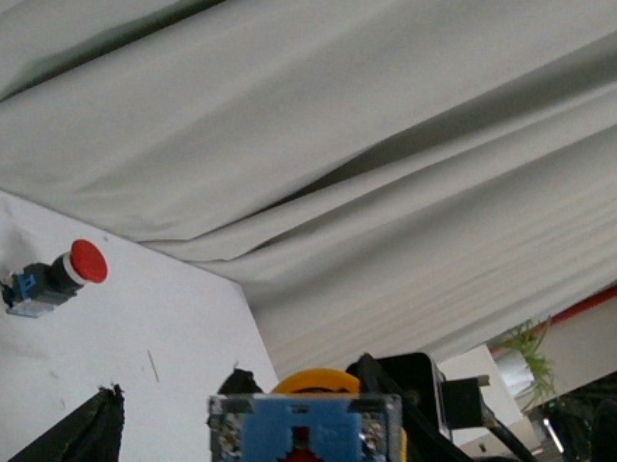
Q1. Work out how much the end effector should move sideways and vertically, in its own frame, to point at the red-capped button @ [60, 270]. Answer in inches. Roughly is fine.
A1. To line the gripper up with the red-capped button @ [60, 270] in its own frame, it should move 8 in to the left and 6 in down.

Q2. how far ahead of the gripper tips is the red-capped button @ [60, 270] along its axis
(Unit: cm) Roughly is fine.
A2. The remaining forward travel before the fingers are even with the red-capped button @ [60, 270] is 30 cm.

